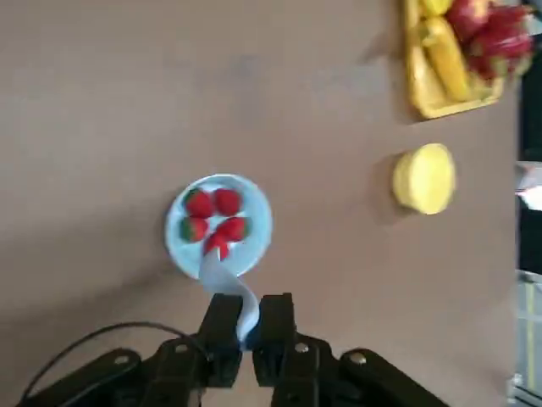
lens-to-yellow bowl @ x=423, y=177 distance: 0.561 metres
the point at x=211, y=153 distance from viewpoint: 0.394 metres
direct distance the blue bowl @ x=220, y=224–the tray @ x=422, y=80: 0.412 metres
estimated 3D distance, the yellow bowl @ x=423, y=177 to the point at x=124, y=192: 0.471 metres
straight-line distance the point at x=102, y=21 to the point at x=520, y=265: 1.642 metres
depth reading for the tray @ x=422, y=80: 0.537 metres
